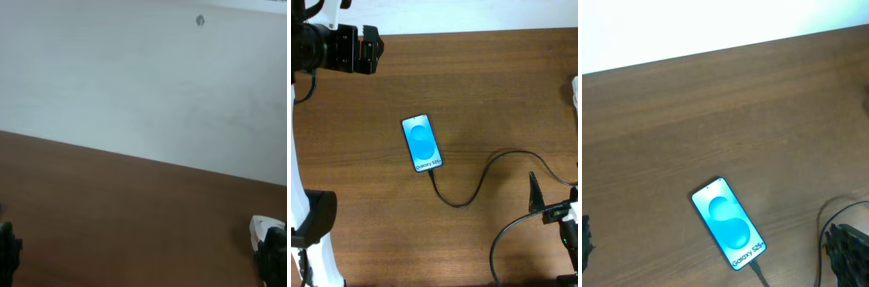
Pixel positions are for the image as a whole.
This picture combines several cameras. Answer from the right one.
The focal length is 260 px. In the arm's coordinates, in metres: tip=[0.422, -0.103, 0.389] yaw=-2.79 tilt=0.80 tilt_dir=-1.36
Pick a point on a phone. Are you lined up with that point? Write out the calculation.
Phone: pixel (728, 223)
Going straight down, the gripper lands at: (680, 234)
Offset right in the picture: about 0.086 m
Offset up in the picture: about 0.020 m
Picture right, in the arm's axes = (cos(yaw), sin(yaw)) = (cos(-2.79), sin(-2.79)) = (-0.939, -0.344)
Picture up, in the arm's axes = (-sin(yaw), cos(yaw)) = (0.344, -0.939)
Move = offset right * picture right + offset up * picture up = 0.086 * (-0.939, -0.344) + 0.020 * (0.344, -0.939) = (-0.074, -0.048) m
New position = tip + move = (0.422, -0.103) + (-0.074, -0.048) = (0.348, -0.151) m
Length of the move = sqrt((-0.074)^2 + (-0.048)^2) = 0.088 m
Lined up (within 0.02 m)? 0.088 >= 0.02, so no
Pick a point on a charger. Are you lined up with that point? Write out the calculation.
Charger: pixel (759, 274)
Going straight down, the gripper lands at: (680, 234)
Offset right in the picture: about 0.146 m
Offset up in the picture: about -0.069 m
Picture right, in the arm's axes = (cos(yaw), sin(yaw)) = (cos(-2.79), sin(-2.79)) = (-0.939, -0.344)
Picture up, in the arm's axes = (-sin(yaw), cos(yaw)) = (0.344, -0.939)
Move = offset right * picture right + offset up * picture up = 0.146 * (-0.939, -0.344) + (-0.069) * (0.344, -0.939) = (-0.161, 0.015) m
New position = tip + move = (0.422, -0.103) + (-0.161, 0.015) = (0.261, -0.088) m
Length of the move = sqrt((-0.161)^2 + 0.015^2) = 0.162 m
Lined up (within 0.02 m)? 0.162 >= 0.02, so no
